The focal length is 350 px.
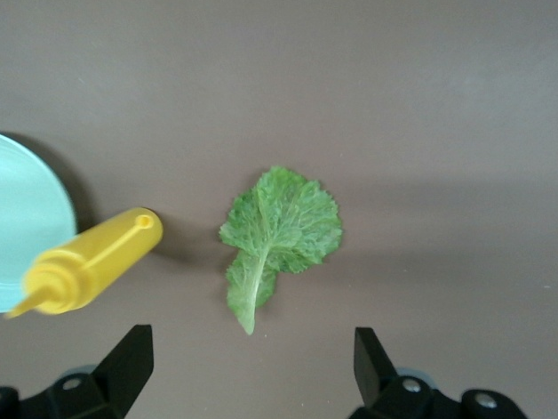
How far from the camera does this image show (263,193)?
1.133 ft

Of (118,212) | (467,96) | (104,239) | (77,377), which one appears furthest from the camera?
(118,212)

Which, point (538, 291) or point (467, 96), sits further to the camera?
point (538, 291)

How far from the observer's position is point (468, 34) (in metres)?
0.33

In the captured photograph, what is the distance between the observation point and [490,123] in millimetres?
347

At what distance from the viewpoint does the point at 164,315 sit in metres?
0.40

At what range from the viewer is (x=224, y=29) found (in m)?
0.33

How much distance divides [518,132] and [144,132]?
1.259 feet

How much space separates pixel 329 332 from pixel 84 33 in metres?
0.41

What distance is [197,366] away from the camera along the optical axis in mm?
414

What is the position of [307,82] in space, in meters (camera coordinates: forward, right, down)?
(0.340, 0.029, -0.126)

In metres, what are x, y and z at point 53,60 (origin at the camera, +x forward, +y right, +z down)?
(0.339, -0.224, -0.149)

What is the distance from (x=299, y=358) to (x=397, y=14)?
1.257ft

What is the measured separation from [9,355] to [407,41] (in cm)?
57.2

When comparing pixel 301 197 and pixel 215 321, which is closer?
pixel 301 197

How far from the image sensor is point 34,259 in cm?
37.6

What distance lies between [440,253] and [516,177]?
0.11 m

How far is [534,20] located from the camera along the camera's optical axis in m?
0.33

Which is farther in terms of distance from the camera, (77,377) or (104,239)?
(104,239)

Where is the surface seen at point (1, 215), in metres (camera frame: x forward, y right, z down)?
(0.367, -0.299, 0.007)

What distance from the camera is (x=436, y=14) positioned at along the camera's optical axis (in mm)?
326

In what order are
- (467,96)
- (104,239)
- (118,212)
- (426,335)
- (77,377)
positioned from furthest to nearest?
(426,335)
(118,212)
(467,96)
(104,239)
(77,377)

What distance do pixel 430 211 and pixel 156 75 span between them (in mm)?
316
